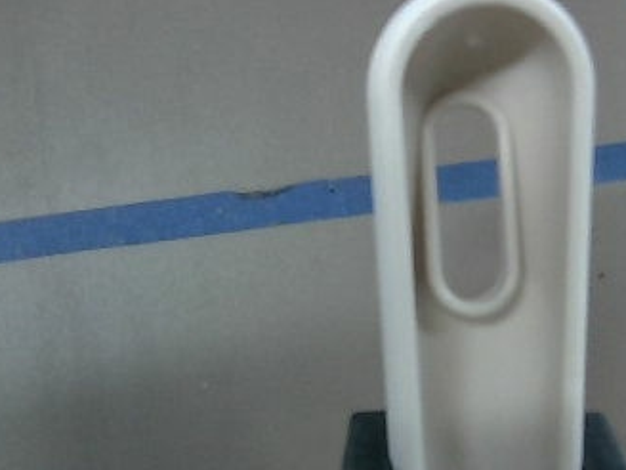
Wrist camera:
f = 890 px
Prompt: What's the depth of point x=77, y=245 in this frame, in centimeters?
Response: Maybe 22.6 cm.

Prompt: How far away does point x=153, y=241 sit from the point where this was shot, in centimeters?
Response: Estimated at 22.6 cm.

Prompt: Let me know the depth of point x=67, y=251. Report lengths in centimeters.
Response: Estimated at 22.6 cm.

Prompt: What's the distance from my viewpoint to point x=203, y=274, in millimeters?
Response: Looks like 224 mm.

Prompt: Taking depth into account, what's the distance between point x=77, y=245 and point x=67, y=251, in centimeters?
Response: Roughly 0.3 cm in a straight line.

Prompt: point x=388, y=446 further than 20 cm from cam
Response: no

